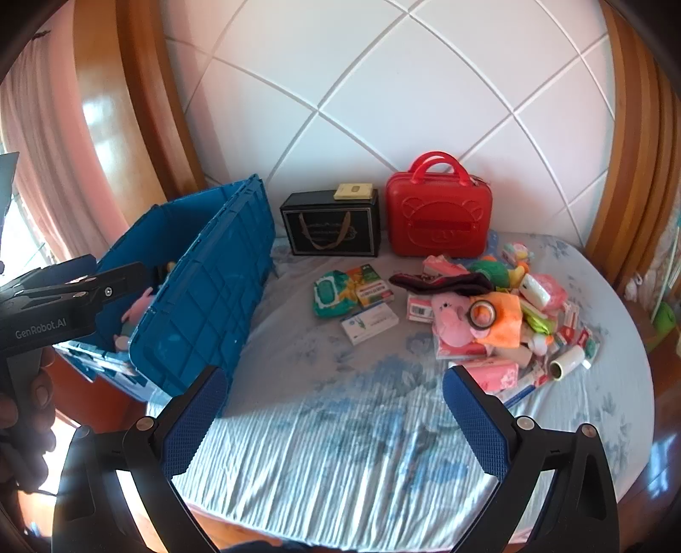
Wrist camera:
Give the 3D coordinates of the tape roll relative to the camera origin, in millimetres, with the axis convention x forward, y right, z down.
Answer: (435, 276, 42)
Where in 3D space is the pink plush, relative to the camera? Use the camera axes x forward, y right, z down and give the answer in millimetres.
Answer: (444, 215, 53)
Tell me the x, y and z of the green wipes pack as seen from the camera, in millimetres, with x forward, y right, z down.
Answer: (655, -13, 16)
